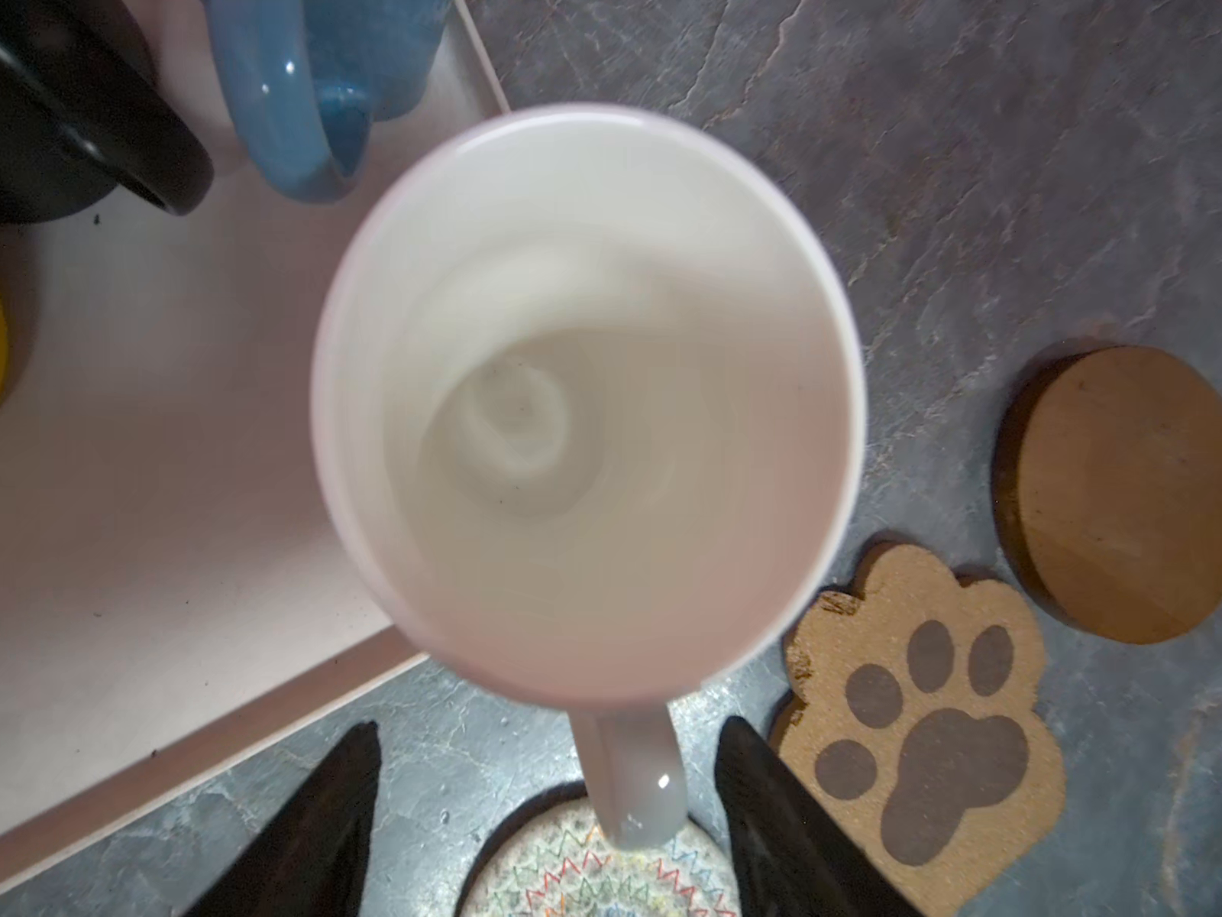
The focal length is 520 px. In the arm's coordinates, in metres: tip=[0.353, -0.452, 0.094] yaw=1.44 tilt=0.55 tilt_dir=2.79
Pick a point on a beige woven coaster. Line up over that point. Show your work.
Beige woven coaster: at (598, 873)
Going straight down, the gripper lands at: (512, 635)
Offset right in the image ~ 0.028 m
Offset up in the image ~ -0.072 m
Image right, in the arm's axes = (cos(yaw), sin(yaw)) = (cos(1.44), sin(1.44)) = (0.130, 0.991)
Image up, in the arm's axes = (-sin(yaw), cos(yaw)) = (-0.991, 0.130)
Move = offset right * image right + offset up * image up = 0.028 * (0.130, 0.991) + (-0.072) * (-0.991, 0.130) = (0.075, 0.018) m
Target = tip + move = (0.353, -0.452) + (0.075, 0.018) = (0.428, -0.434) m
Length of the move = sqrt(0.075**2 + 0.018**2) = 0.077 m
Lined up to begin with (within 0.02 m)? 0.077 >= 0.02, so no
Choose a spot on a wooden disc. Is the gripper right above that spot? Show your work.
Wooden disc: at (1121, 491)
Going straight down, the gripper lands at: (512, 635)
Offset right in the image ~ 0.236 m
Offset up in the image ~ 0.044 m
Image right, in the arm's axes = (cos(yaw), sin(yaw)) = (cos(1.44), sin(1.44)) = (0.130, 0.991)
Image up, in the arm's axes = (-sin(yaw), cos(yaw)) = (-0.991, 0.130)
Move = offset right * image right + offset up * image up = 0.236 * (0.130, 0.991) + 0.044 * (-0.991, 0.130) = (-0.013, 0.240) m
Target = tip + move = (0.353, -0.452) + (-0.013, 0.240) = (0.340, -0.212) m
Length of the move = sqrt((-0.013)**2 + 0.240**2) = 0.240 m
Lined up (within 0.02 m)? 0.240 >= 0.02, so no
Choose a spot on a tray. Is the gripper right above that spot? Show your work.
Tray: at (58, 556)
Going straight down, the gripper lands at: (512, 635)
Offset right in the image ~ -0.136 m
Offset up in the image ~ 0.028 m
Image right, in the arm's axes = (cos(yaw), sin(yaw)) = (cos(1.44), sin(1.44)) = (0.130, 0.991)
Image up, in the arm's axes = (-sin(yaw), cos(yaw)) = (-0.991, 0.130)
Move = offset right * image right + offset up * image up = -0.136 * (0.130, 0.991) + 0.028 * (-0.991, 0.130) = (-0.045, -0.131) m
Target = tip + move = (0.353, -0.452) + (-0.045, -0.131) = (0.308, -0.583) m
Length of the move = sqrt((-0.045)**2 + (-0.131)**2) = 0.139 m
Lined up (within 0.02 m)? 0.139 >= 0.02, so no
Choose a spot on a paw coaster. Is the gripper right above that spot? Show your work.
Paw coaster: at (932, 738)
Going straight down, the gripper lands at: (512, 635)
Offset right in the image ~ 0.155 m
Offset up in the image ~ -0.040 m
Image right, in the arm's axes = (cos(yaw), sin(yaw)) = (cos(1.44), sin(1.44)) = (0.130, 0.991)
Image up, in the arm's axes = (-sin(yaw), cos(yaw)) = (-0.991, 0.130)
Move = offset right * image right + offset up * image up = 0.155 * (0.130, 0.991) + (-0.040) * (-0.991, 0.130) = (0.060, 0.148) m
Target = tip + move = (0.353, -0.452) + (0.060, 0.148) = (0.413, -0.304) m
Length of the move = sqrt(0.060**2 + 0.148**2) = 0.160 m
Lined up (within 0.02 m)? 0.160 >= 0.02, so no
